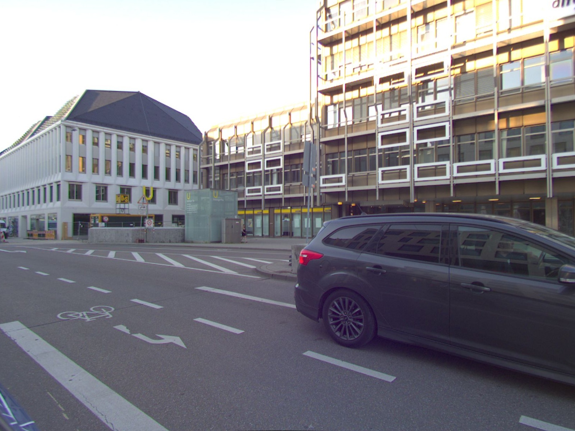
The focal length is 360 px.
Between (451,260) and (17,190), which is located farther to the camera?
(17,190)

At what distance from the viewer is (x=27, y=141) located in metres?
53.2

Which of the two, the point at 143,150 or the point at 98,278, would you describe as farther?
the point at 143,150

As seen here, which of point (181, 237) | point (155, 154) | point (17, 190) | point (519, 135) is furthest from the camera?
point (17, 190)

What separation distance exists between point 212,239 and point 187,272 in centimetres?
1776

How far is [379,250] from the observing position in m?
3.79

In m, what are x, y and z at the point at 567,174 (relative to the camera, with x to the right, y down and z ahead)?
(15.05, -2.16, 19.51)

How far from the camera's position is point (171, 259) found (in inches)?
563

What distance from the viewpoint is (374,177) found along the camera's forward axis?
27198mm

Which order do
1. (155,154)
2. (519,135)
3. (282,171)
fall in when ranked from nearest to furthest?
(519,135) < (282,171) < (155,154)

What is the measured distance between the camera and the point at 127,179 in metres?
45.7

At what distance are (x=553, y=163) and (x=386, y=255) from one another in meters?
21.9

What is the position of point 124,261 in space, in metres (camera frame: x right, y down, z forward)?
(-5.92, 1.63, 12.96)

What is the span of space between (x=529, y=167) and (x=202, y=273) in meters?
19.8

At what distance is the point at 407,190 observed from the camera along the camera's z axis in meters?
25.7

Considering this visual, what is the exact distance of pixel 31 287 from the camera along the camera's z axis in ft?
26.0

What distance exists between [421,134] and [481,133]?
368 cm

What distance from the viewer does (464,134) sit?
77.5 feet

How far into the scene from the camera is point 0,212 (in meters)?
60.2

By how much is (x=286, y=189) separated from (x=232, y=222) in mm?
9362

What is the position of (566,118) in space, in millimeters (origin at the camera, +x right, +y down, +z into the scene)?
(15704, -5314, 20385)

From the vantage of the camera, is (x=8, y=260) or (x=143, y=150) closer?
(x=8, y=260)

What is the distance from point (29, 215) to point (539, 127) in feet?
187
